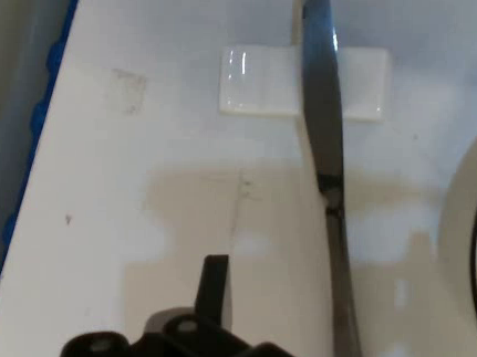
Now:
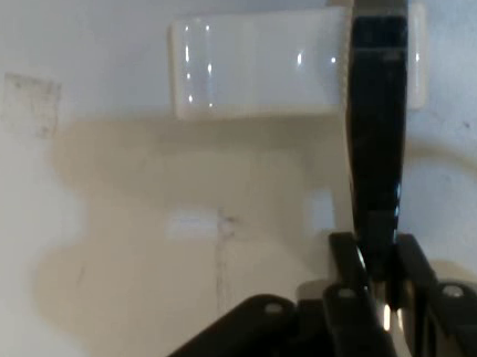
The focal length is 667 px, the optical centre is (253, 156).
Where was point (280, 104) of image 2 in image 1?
[287, 107]
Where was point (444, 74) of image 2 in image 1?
[403, 101]
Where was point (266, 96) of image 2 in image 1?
[278, 101]
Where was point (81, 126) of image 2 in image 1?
[156, 109]
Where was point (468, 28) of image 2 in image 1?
[423, 71]
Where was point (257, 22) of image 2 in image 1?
[278, 52]
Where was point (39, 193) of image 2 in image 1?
[122, 151]
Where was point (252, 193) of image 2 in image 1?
[264, 168]
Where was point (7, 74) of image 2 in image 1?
[113, 69]
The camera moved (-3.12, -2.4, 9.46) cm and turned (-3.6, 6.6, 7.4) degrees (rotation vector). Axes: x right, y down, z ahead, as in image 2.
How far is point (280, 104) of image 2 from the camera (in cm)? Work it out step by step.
Match in image 1: (287, 107)
Lens distortion: small
With the camera's turn undone = (287, 107) rotated by (3.6, -6.6, -7.4) degrees = (201, 66)
Disparity in x = 201 - 280 = -79 px
Pixels from centre = 201 - 253 = -52 px
Depth = (focal length × move right - pixels from centre × move ahead) / disparity = (667 × (-3.12) - (-52) × 9.46) / (-79) = (-2081.04 - (-491.92)) / (-79) = -1589.12 / (-79) = 20.1 cm
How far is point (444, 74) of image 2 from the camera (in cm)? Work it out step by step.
Match in image 1: (403, 101)
Lens distortion: small
With the camera's turn undone = (403, 101) rotated by (3.6, -6.6, -7.4) degrees = (314, 46)
Disparity in x = 314 - 444 = -130 px
Pixels from centre = 314 - 253 = 61 px
Depth = (focal length × move right - pixels from centre × move ahead) / disparity = (667 × (-3.12) - 61 × 9.46) / (-130) = (-2081.04 - 577.06) / (-130) = -2658.1 / (-130) = 20.4 cm
